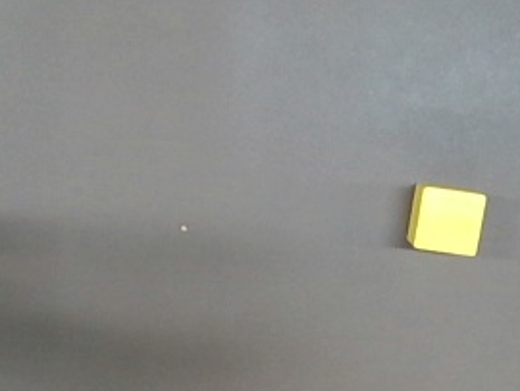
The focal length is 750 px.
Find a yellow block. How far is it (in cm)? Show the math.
Pixel: (449, 218)
Endpoints: (441, 252), (450, 187)
Size in the image = √((450 - 441)² + (252 - 187)²) = 66 px
Physical size ≈ 5.1 cm
Distance from the camera = focal length · physical size / size in the image = 750 · 5.1 / 66 = 58.0 cm
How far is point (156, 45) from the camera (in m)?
0.619
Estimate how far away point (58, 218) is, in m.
0.648
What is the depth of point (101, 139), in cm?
63.5
